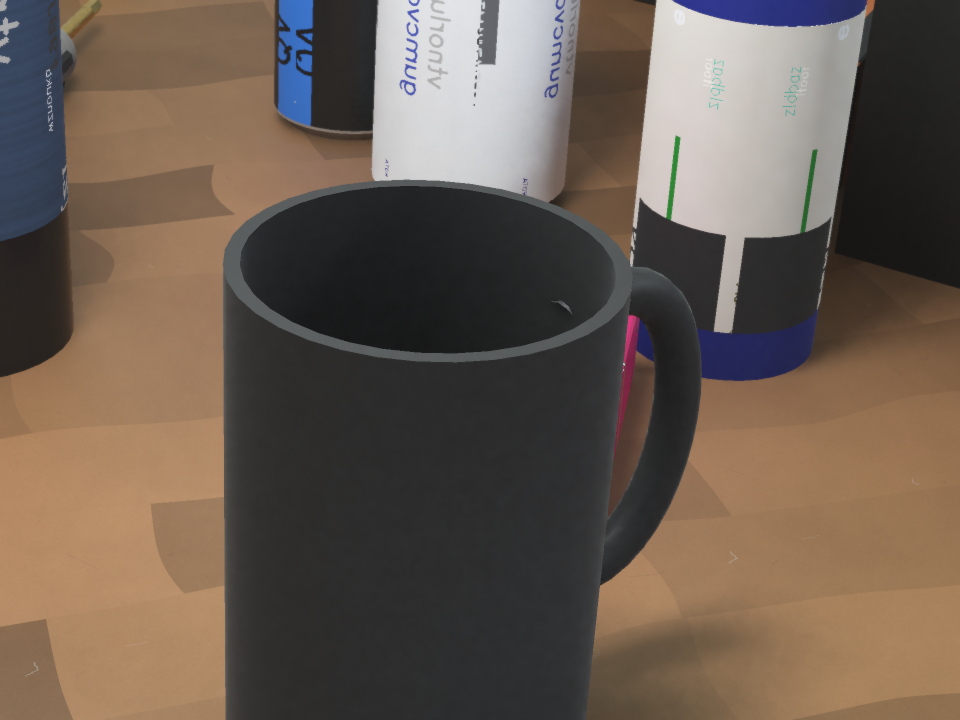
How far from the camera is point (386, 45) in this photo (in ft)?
2.016

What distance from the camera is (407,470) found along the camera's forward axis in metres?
0.334

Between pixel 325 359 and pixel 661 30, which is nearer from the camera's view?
pixel 325 359

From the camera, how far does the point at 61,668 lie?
1.390ft

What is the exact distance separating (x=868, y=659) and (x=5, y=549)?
20.0cm

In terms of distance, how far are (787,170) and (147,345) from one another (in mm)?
182

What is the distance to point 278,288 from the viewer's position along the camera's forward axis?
37.8cm

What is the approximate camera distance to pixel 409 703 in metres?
0.358

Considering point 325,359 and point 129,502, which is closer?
point 325,359

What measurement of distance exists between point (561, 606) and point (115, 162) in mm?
345

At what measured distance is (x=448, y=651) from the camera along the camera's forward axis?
35.3cm

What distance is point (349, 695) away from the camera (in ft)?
1.177

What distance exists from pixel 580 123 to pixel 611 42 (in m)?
0.089

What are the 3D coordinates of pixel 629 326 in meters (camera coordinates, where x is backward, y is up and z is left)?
(-0.517, 0.009, -0.039)

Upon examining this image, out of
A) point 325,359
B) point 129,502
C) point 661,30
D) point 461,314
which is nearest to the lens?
point 325,359

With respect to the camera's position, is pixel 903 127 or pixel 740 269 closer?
pixel 740 269

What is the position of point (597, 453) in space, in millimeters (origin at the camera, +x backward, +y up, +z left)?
(-354, -17, -21)

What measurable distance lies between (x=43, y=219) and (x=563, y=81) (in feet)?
0.589

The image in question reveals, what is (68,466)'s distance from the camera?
1.619ft

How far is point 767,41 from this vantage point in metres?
0.504

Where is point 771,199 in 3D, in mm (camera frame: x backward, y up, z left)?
(-525, 43, -78)

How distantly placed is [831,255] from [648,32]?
0.679ft

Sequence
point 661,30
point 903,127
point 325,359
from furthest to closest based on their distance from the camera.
1. point 903,127
2. point 661,30
3. point 325,359
